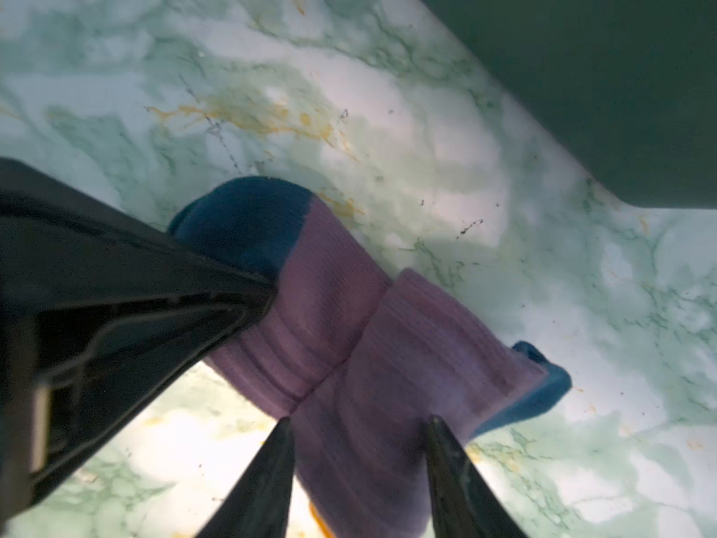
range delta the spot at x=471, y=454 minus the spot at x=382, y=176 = 0.021 m
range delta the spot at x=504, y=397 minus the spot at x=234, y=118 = -0.021 m
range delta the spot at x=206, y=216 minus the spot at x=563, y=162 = -0.032 m
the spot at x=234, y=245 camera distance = 0.115 m
